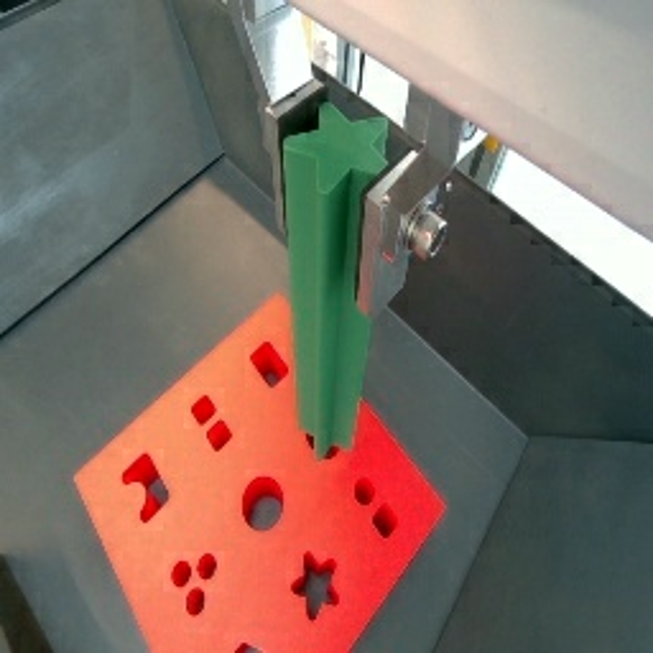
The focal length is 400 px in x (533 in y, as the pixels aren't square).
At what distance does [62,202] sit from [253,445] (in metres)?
0.332

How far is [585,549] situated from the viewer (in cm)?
32.0

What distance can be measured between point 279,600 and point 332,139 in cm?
27.9

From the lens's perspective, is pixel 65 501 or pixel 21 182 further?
pixel 21 182

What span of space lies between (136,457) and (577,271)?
387 mm

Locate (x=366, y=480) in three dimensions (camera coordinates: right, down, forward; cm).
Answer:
(4.2, 10.3, 35.4)

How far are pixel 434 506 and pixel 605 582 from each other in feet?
0.419

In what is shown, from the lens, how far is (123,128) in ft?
1.648

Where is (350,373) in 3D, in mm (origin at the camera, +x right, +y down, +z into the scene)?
(15, 17, 186)

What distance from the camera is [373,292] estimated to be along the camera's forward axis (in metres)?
0.126

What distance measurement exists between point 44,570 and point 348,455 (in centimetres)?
28.5

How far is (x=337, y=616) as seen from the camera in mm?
308

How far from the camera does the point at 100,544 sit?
1.202 feet

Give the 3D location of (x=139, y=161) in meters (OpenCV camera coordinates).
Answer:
(-0.234, -0.160, 0.514)

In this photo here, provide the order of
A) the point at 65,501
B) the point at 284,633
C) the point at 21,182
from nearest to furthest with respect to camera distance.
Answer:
the point at 284,633 → the point at 65,501 → the point at 21,182

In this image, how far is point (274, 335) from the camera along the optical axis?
1.337 ft

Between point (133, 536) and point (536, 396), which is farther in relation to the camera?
point (536, 396)

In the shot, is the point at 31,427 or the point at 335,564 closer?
the point at 335,564

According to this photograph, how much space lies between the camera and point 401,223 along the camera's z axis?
103 millimetres

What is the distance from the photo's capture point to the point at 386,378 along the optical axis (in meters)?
0.450

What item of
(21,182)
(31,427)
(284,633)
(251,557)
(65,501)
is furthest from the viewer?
(21,182)

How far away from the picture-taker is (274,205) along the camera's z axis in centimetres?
54.7

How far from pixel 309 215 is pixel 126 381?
0.374 metres
